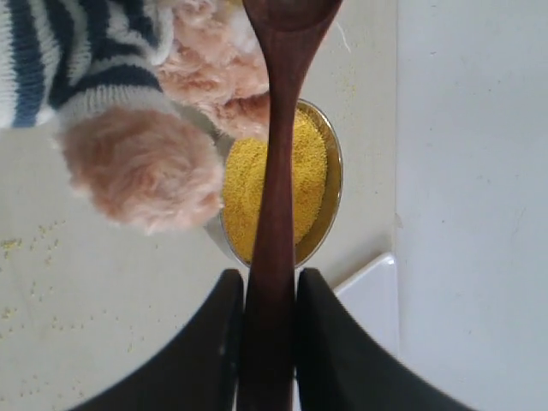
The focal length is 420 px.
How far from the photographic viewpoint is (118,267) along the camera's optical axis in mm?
306

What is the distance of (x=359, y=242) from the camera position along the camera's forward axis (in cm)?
53.3

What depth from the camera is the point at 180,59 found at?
0.192 metres

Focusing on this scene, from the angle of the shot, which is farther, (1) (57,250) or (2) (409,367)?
(2) (409,367)

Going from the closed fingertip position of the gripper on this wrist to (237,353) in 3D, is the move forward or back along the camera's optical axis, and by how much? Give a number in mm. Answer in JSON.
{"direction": "back", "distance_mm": 30}

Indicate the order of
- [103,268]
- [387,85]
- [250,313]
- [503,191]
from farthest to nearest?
[387,85], [503,191], [103,268], [250,313]

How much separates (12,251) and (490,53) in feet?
1.567

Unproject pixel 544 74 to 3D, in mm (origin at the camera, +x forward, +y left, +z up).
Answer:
(427, -273, 113)

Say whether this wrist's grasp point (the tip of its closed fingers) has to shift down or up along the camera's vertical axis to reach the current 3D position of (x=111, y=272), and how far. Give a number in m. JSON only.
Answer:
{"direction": "down", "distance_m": 0.029}

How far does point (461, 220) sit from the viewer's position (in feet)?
1.729

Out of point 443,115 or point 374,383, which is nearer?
point 374,383

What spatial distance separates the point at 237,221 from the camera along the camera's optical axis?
32.2cm

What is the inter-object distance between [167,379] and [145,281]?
0.272 metres

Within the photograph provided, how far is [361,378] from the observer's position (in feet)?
0.224

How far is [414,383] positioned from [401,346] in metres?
0.636

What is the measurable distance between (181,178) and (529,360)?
0.544 m

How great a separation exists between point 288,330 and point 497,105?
0.458 m

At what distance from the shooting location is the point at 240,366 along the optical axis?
95 mm

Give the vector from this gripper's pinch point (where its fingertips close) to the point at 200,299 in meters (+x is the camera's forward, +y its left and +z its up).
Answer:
(0.244, 0.061, -0.064)

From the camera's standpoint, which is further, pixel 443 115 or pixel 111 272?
pixel 443 115

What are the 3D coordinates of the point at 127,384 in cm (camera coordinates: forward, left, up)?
(6.5, 2.2, -3.0)

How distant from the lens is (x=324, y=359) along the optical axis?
7.5cm

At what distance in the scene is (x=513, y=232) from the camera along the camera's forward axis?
486 millimetres

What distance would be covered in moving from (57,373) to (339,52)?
38.2 cm

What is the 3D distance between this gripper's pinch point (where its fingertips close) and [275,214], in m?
0.030

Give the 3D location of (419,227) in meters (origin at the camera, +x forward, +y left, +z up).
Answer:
(0.573, -0.200, -0.054)

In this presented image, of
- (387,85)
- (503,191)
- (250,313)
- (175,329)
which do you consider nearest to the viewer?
(250,313)
